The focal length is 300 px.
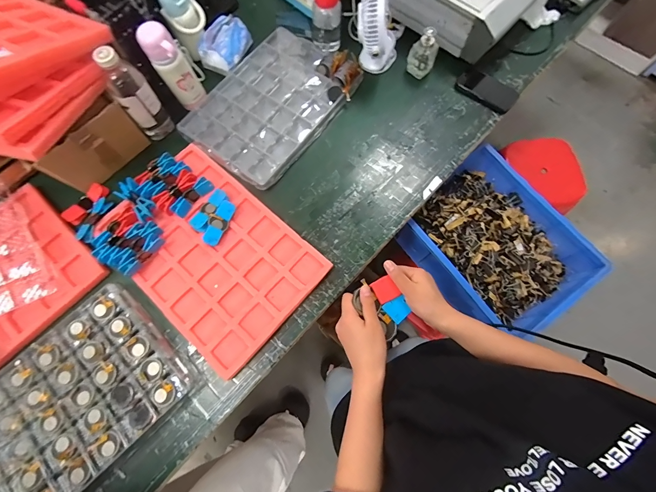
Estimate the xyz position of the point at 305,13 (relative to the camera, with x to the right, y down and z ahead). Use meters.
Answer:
(-0.071, -0.714, 0.935)

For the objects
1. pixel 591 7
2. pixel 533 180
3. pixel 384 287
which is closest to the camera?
pixel 384 287

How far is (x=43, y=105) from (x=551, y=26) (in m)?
1.290

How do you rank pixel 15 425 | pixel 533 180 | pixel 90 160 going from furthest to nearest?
pixel 533 180
pixel 90 160
pixel 15 425

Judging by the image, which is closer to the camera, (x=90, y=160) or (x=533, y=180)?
(x=90, y=160)

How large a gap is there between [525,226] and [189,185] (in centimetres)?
86.3

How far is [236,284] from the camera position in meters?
0.687

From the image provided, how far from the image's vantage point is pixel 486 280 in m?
0.836

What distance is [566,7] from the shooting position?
90.1 centimetres

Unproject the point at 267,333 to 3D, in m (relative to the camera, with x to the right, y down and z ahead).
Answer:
(-0.130, 0.188, 0.655)

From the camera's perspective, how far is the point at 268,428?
114.1cm

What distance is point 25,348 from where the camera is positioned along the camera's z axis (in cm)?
63.2

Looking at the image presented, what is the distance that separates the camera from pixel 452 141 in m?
0.803

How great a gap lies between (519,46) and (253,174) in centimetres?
85.9

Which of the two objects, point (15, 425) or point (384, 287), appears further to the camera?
point (15, 425)

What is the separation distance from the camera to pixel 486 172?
0.910 m

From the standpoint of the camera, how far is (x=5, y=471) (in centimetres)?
57.6

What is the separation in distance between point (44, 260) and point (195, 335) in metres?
0.394

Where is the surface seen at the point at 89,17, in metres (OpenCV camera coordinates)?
(-0.500, -0.479, 0.638)

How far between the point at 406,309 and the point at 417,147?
0.511 metres

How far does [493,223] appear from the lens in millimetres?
831

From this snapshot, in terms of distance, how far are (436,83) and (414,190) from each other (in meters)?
0.360

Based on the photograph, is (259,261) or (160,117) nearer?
(259,261)
